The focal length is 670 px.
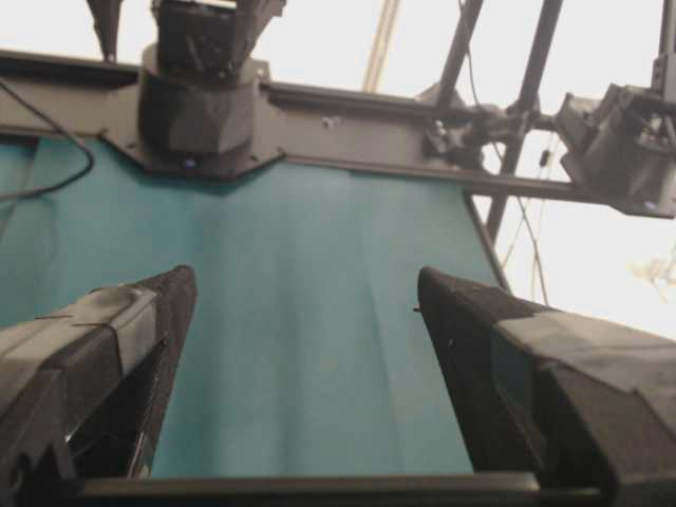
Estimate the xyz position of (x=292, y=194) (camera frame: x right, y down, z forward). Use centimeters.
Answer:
(-3.8, -5.7, 72.1)

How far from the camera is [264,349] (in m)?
0.55

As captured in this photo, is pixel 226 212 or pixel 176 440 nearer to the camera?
pixel 176 440

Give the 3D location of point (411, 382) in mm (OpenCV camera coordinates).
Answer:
(68, 109, 547)

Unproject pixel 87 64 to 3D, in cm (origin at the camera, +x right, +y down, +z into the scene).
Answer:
(-30.8, -23.6, 86.2)

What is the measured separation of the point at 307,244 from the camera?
66.1cm

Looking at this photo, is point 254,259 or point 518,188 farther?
point 518,188

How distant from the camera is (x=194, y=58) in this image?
2.333 feet

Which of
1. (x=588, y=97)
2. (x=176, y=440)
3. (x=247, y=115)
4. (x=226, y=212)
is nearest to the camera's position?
(x=176, y=440)

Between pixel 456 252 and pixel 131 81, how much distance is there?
0.48 m

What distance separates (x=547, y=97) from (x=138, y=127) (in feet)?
1.98

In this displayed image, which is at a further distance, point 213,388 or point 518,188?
point 518,188

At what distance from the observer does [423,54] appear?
1.39 meters

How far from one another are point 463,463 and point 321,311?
0.18 m

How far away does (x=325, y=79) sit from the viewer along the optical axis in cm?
145.0

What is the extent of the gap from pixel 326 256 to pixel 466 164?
295mm

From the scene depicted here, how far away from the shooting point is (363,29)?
136.8cm

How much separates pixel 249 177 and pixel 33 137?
239mm

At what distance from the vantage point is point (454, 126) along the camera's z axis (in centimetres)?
93.5

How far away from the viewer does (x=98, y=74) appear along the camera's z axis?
2.840 feet

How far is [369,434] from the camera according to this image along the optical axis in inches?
19.72

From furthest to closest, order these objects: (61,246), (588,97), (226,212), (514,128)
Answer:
(588,97)
(514,128)
(226,212)
(61,246)

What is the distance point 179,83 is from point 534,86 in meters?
0.46
